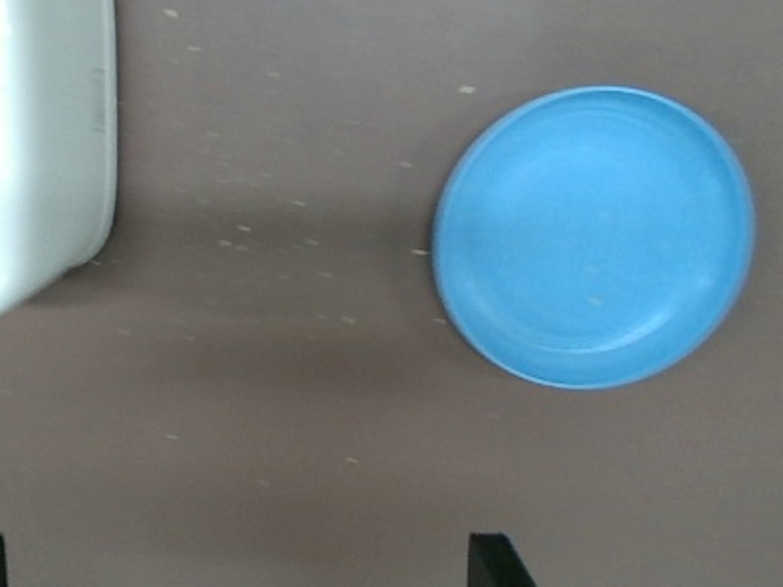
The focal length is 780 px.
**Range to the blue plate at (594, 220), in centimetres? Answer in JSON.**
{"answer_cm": 51.2}

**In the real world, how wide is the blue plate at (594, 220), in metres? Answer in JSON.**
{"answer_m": 0.200}

